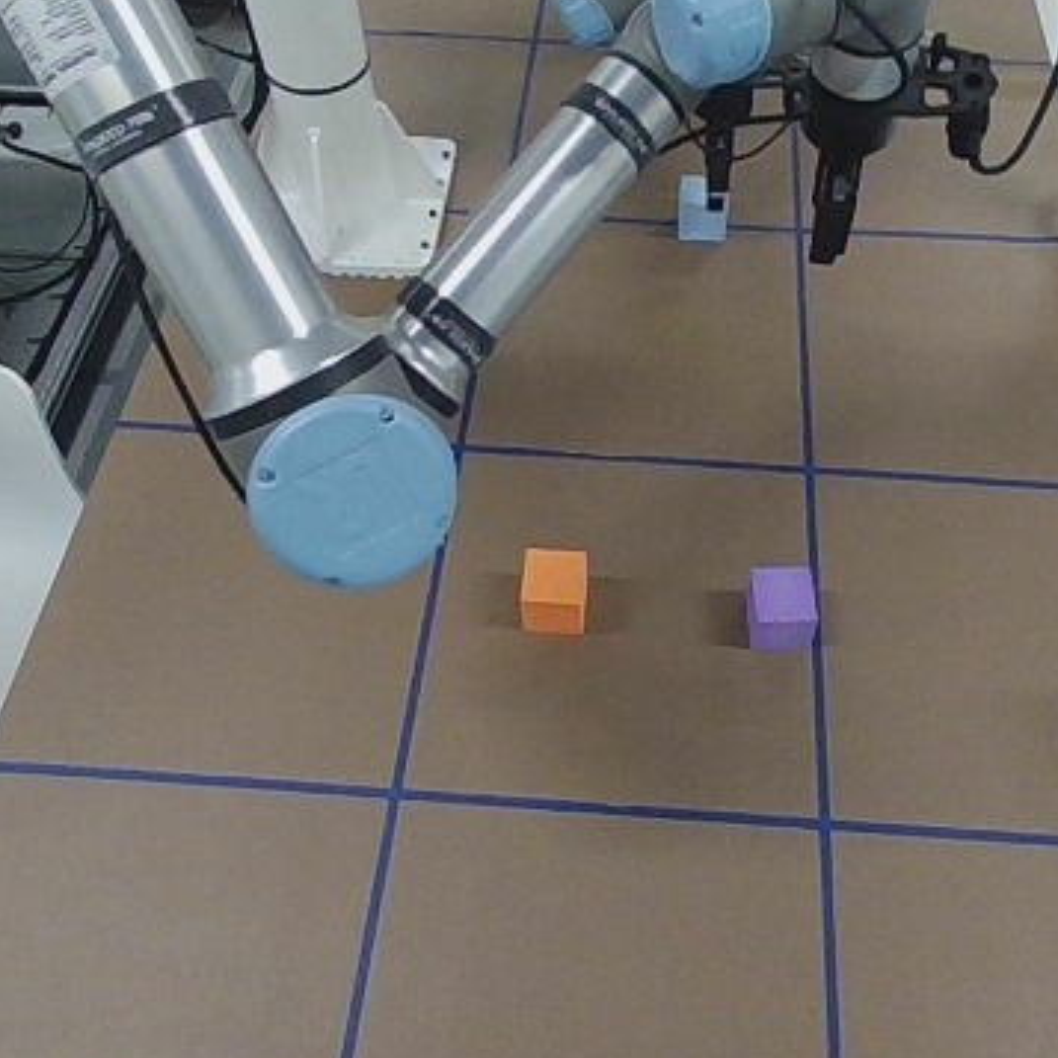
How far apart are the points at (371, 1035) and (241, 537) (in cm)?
52.6
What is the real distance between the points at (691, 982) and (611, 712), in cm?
25.1
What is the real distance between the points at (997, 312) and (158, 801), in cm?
109.8
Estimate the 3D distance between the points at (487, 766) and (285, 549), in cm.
48.1
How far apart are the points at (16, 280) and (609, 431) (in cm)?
175.7
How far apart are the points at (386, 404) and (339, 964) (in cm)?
56.9
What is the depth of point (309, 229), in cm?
142.9
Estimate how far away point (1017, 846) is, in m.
0.992
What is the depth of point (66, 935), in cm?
94.9
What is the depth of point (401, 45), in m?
1.696
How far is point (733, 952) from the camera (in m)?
0.938
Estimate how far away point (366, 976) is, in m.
0.930
